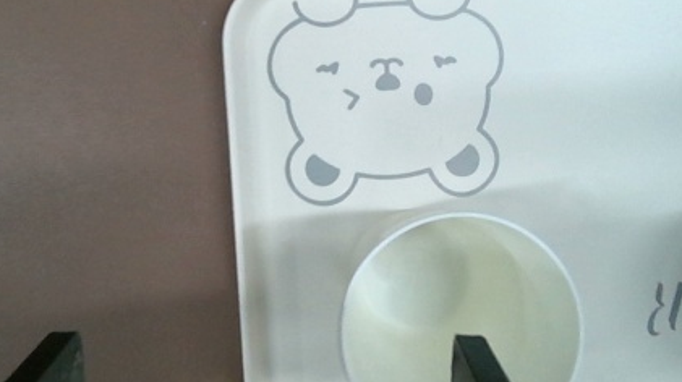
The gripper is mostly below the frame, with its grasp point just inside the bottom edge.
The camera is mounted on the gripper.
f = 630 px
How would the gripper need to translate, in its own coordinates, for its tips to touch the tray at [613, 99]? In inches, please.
5.8 inches right, 2.6 inches up and 4.7 inches forward
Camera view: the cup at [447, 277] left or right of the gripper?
right
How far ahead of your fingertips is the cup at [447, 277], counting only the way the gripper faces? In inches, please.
around 4.4 inches
